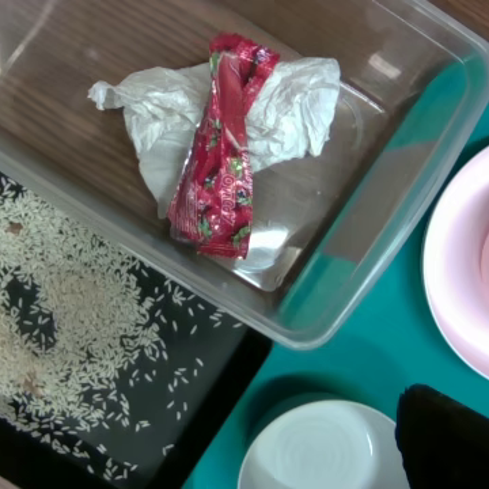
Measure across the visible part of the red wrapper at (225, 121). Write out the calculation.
Actual span ~ 13.4 cm
Edge pixels: (204, 253), (239, 35)
Span in the image = sqrt((239 - 204)**2 + (253 - 35)**2) = 221 px
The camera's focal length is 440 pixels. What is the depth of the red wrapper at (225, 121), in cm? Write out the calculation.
Distance = focal length * actual span / span in the image = 440 * 13.4 / 221 = 26.7 cm
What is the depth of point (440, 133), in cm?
23.0
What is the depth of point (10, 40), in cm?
31.5
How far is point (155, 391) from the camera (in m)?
0.324
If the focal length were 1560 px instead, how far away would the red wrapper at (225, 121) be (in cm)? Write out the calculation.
Distance = focal length * actual span / span in the image = 1560 * 13.4 / 221 = 94.6 cm
